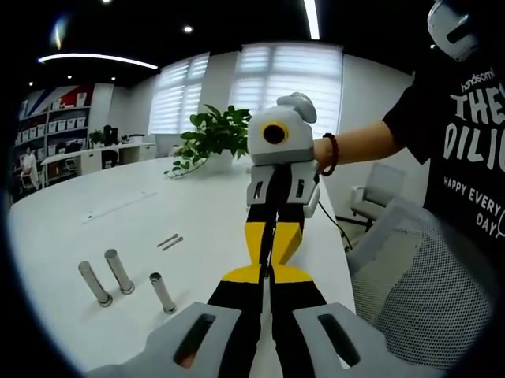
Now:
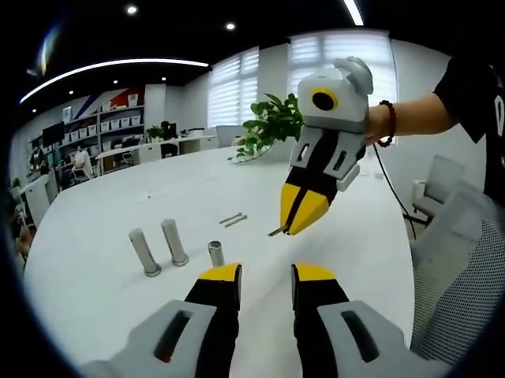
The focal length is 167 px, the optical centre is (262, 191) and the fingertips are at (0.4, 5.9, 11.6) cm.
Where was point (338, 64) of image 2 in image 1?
[284, 101]
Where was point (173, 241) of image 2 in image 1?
[117, 270]
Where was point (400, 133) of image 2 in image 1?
[343, 161]
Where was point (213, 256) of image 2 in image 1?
[156, 287]
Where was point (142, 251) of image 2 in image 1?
[92, 282]
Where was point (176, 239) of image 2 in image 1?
[120, 268]
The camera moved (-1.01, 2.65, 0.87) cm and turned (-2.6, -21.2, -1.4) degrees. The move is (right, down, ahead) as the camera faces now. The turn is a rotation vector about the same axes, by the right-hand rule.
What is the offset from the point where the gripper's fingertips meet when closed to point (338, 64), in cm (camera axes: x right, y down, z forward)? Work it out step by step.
Match in image 1: (284, 101)
Lens distortion: too large to triangulate
Depth ≈ 12.7 cm
Right of the camera ≈ 8.2 cm
Down from the camera ≈ -13.7 cm
Offset = (right, down, depth) − fingertips = (8.2, -13.7, 12.7) − (0.4, 5.9, 11.6) = (7.8, -19.6, 1.1) cm
Between the fingers? no
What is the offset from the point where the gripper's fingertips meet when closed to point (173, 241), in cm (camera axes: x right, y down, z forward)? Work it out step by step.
Match in image 1: (117, 270)
Lens distortion: too large to triangulate
Depth ≈ 18.0 cm
Right of the camera ≈ -11.1 cm
Down from the camera ≈ 6.3 cm
Offset = (right, down, depth) − fingertips = (-11.1, 6.3, 18.0) − (0.4, 5.9, 11.6) = (-11.5, 0.4, 6.4) cm
Between the fingers? no
